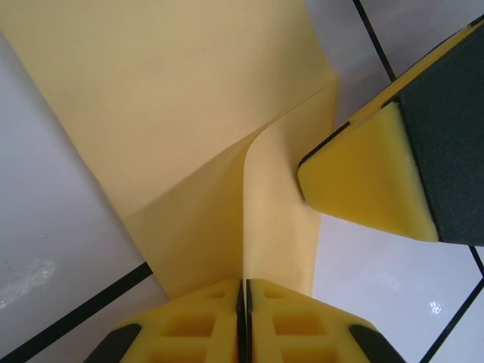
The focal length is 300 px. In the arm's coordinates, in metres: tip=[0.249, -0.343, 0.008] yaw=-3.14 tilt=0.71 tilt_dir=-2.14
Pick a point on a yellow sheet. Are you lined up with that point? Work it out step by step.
Yellow sheet: at (162, 88)
Going straight down, the gripper lands at: (242, 290)
Offset right in the image ≈ -0.027 m
Offset up in the image ≈ 0.062 m
Image right, in the arm's axes = (cos(yaw), sin(yaw)) = (cos(-3.14), sin(-3.14)) = (-1.000, -0.002)
Image up, in the arm's axes = (-sin(yaw), cos(yaw)) = (0.002, -1.000)
Move = offset right × image right + offset up × image up = -0.027 × (-1.000, -0.002) + 0.062 × (0.002, -1.000) = (0.027, -0.062) m
Goal = tip + move = (0.249, -0.343) + (0.027, -0.062) = (0.276, -0.405) m
Length of the move = √(0.027² + (-0.062)²) = 0.068 m
Lined up (within 0.02 m)? 0.068 ≥ 0.02, so no
